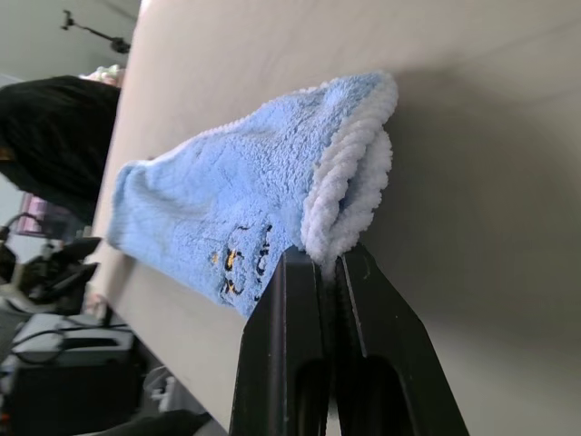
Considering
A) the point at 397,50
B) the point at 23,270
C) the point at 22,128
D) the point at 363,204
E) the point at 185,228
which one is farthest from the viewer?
the point at 22,128

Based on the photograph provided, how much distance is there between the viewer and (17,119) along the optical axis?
905 millimetres

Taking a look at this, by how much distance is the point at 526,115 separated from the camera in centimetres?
9.7

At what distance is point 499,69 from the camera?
105 millimetres

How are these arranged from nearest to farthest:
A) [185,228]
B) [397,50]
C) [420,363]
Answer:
[420,363] < [397,50] < [185,228]

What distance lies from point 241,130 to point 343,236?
109 millimetres

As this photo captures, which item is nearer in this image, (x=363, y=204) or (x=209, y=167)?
(x=363, y=204)

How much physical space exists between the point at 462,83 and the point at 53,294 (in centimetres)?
45.6

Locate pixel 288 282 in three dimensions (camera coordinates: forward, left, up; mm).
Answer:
(70, -1, -13)

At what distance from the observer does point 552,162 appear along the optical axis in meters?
0.091

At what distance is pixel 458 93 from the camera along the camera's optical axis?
114 mm

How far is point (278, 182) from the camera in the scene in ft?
0.357

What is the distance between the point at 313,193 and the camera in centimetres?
8.6

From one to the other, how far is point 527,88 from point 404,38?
2.25 inches

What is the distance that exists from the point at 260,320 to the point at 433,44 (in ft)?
0.379

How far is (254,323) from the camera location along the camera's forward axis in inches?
2.63

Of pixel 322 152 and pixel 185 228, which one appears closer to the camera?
pixel 322 152

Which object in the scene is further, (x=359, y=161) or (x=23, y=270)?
(x=23, y=270)

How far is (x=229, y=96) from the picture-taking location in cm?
26.4

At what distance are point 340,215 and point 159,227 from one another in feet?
0.594

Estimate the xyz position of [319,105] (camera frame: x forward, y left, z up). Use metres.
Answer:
(0.113, -0.011, 0.036)

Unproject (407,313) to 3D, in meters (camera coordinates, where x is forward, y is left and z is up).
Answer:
(0.066, -0.022, -0.018)

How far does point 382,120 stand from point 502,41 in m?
0.048
